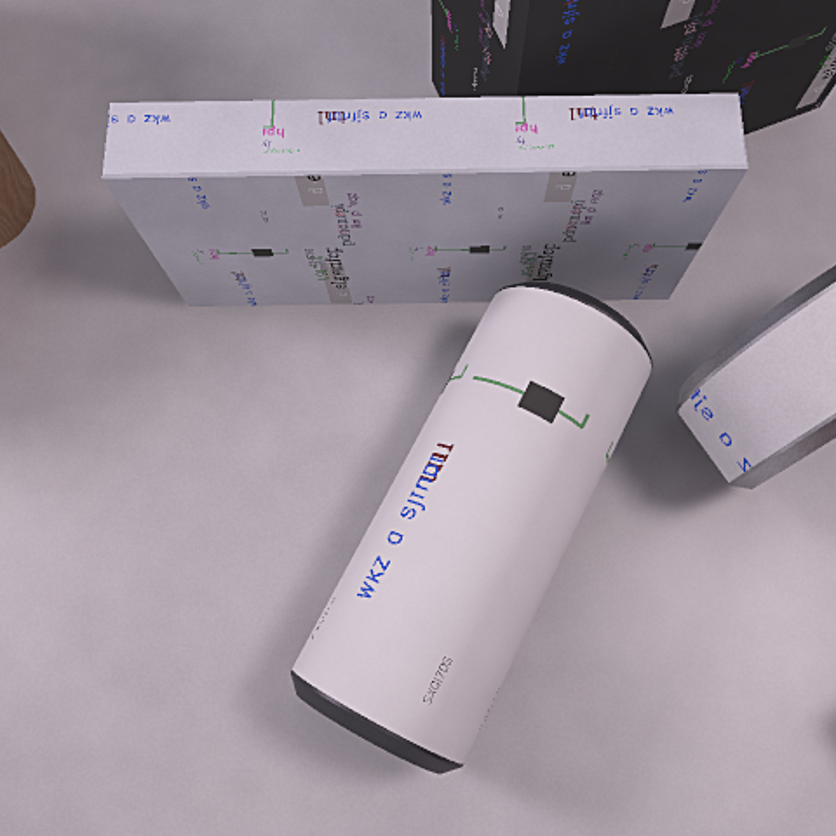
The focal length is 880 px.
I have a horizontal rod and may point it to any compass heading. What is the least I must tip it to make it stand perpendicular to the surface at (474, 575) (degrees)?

75 deg.

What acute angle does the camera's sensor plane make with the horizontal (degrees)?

16 deg.

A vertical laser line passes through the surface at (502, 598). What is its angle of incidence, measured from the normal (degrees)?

37 deg.

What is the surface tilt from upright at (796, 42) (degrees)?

0 deg.

